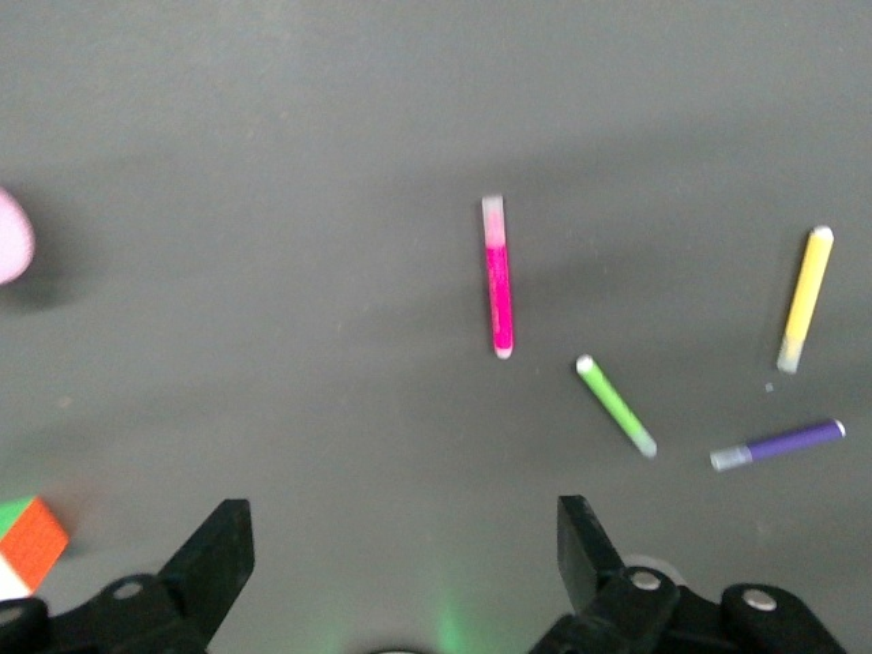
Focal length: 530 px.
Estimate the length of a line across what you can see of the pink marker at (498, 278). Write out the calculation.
Physical size: about 13.9 cm
Edges: (491, 196), (505, 359)
Size in pixels = sqrt((505 - 491)^2 + (359 - 196)^2) = 164 px
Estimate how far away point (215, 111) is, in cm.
35.6
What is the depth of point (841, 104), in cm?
39.3
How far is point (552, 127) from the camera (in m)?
0.381
